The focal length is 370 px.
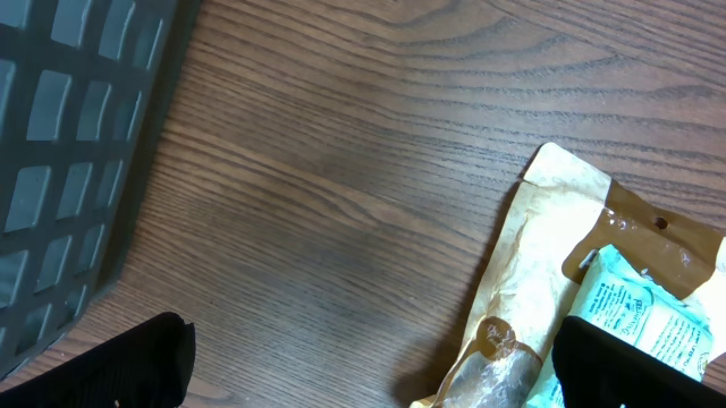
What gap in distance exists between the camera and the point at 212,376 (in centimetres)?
25.1

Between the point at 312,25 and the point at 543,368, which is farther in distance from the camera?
the point at 312,25

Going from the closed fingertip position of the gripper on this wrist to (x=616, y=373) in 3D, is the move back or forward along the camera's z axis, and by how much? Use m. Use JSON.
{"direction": "back", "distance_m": 0.024}

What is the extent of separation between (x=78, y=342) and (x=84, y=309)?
0.08 m

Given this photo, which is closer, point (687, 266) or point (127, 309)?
point (687, 266)

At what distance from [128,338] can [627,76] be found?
0.25m

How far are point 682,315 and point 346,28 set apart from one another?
237 mm

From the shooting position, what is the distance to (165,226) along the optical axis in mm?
239

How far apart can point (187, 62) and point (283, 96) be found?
2.48 inches

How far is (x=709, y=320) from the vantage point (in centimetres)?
20.2

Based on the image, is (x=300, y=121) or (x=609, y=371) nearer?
(x=609, y=371)

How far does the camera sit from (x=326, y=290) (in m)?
0.23

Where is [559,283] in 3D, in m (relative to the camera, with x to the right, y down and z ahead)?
(0.106, 0.043, 0.200)

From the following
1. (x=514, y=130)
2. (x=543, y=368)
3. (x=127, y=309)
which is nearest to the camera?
(x=543, y=368)

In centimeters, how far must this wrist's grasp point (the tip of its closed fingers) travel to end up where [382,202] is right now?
13.4

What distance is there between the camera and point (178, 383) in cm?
9.0

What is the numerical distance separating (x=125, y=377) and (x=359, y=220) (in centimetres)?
16.3

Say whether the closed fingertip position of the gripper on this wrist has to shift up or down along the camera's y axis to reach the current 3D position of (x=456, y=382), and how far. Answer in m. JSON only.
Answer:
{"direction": "down", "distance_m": 0.064}

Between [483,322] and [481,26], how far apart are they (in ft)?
0.54

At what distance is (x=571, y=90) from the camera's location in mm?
206

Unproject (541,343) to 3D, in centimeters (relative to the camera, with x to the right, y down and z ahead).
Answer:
(9.3, 7.3, 19.3)

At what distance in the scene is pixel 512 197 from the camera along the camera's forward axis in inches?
8.51

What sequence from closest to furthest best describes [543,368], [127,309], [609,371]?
[609,371] < [543,368] < [127,309]

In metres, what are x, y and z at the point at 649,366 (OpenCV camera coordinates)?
(0.051, 0.029, 0.066)

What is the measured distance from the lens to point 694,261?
7.82 inches

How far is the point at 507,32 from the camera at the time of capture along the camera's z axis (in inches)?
8.06

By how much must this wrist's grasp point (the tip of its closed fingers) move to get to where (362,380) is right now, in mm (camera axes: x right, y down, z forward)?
(0, 81, 145)
